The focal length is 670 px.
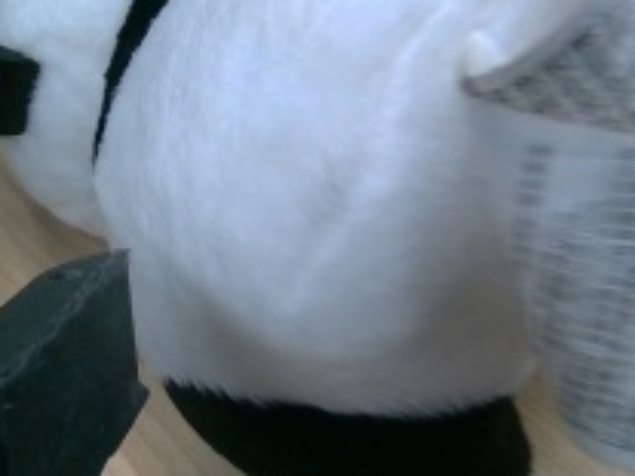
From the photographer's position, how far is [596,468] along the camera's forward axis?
0.172 m

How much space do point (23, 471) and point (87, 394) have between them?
1.5cm

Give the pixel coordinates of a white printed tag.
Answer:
[615,259]

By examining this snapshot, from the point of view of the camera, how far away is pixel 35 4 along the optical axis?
0.573ft

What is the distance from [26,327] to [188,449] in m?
0.129

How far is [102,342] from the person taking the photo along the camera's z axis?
0.086 meters

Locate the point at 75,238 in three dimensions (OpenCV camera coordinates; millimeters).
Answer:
(-91, 0, 254)

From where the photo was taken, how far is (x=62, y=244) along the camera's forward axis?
0.253 metres

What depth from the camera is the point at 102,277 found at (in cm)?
8.7

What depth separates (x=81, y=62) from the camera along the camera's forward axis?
0.167 metres

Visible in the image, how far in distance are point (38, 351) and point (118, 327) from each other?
1.9 centimetres

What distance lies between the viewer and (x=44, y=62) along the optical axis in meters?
0.174

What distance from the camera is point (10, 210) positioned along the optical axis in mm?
269

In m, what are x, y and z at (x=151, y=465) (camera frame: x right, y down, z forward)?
(-0.047, 0.065, 0.192)
